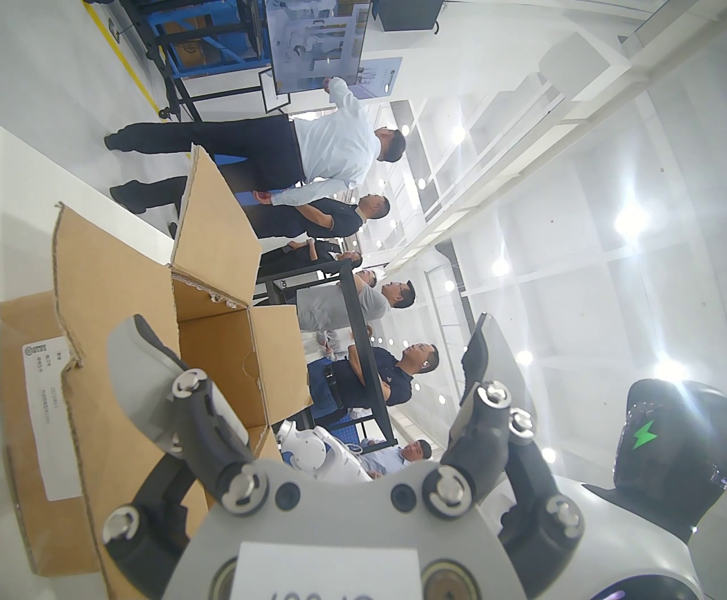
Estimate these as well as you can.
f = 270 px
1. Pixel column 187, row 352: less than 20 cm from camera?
no
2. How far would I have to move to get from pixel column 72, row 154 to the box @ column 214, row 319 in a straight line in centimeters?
125.5 cm
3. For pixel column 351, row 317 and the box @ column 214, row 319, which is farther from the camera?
pixel column 351, row 317
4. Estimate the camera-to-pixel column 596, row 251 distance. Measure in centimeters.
373.5 cm
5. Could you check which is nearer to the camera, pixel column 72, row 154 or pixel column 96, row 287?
pixel column 96, row 287
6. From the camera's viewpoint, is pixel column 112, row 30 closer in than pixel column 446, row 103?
yes
